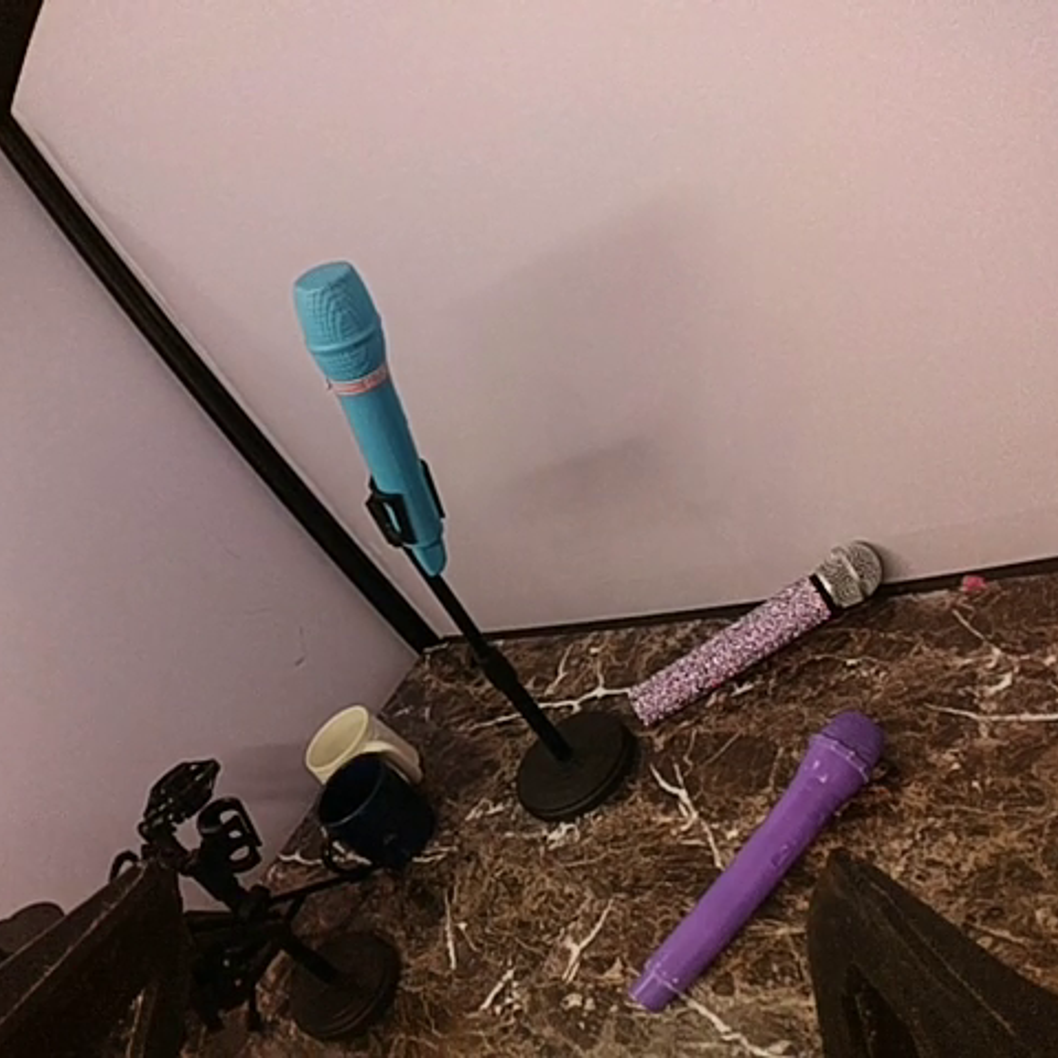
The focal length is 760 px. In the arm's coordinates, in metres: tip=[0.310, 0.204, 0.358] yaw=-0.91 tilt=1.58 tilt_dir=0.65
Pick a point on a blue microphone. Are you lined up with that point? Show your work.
Blue microphone: pixel (338, 318)
Spot straight below the gripper: below the picture
Offset right in the picture ≈ -0.058 m
Offset up in the picture ≈ 0.340 m
Picture right, in the arm's axes = (cos(yaw), sin(yaw)) = (cos(-0.91), sin(-0.91)) = (0.614, -0.790)
Picture up, in the arm's axes = (-sin(yaw), cos(yaw)) = (0.790, 0.614)
Move = offset right * picture right + offset up * picture up = -0.058 * (0.614, -0.790) + 0.340 * (0.790, 0.614) = (0.233, 0.255) m
Goal = tip + move = (0.310, 0.204) + (0.233, 0.255) = (0.543, 0.459) m
Length of the move = sqrt(0.233^2 + 0.255^2) = 0.345 m
Lined up (within 0.02 m)? 0.345 >= 0.02, so no
